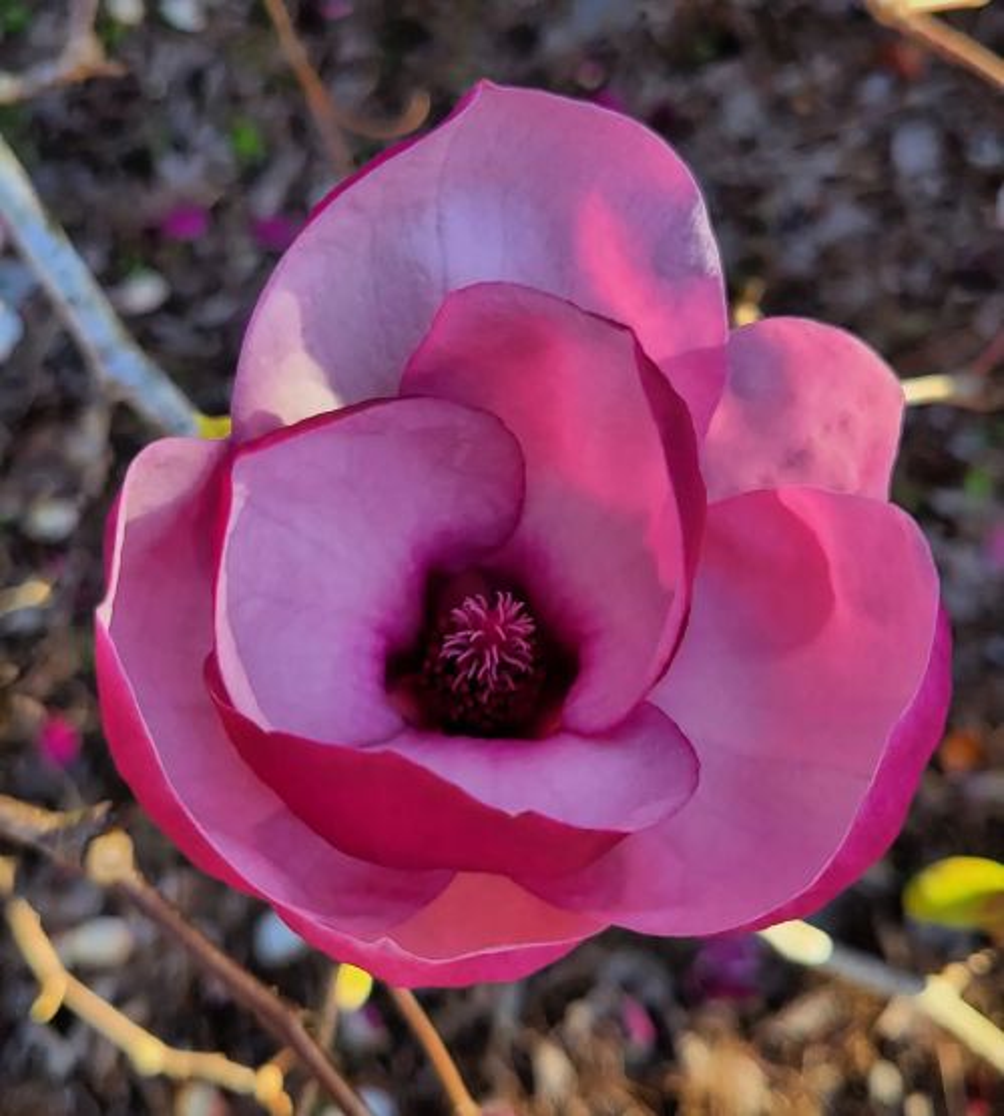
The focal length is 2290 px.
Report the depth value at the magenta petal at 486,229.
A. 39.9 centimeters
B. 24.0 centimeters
A. 39.9 centimeters
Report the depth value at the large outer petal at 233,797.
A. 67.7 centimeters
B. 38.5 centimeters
B. 38.5 centimeters
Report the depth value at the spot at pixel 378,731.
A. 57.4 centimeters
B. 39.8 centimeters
B. 39.8 centimeters
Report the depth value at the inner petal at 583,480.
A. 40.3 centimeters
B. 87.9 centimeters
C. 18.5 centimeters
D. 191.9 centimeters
A. 40.3 centimeters
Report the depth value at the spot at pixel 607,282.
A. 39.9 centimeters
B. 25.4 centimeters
A. 39.9 centimeters
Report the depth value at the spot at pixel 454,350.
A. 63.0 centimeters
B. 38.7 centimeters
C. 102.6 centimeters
B. 38.7 centimeters
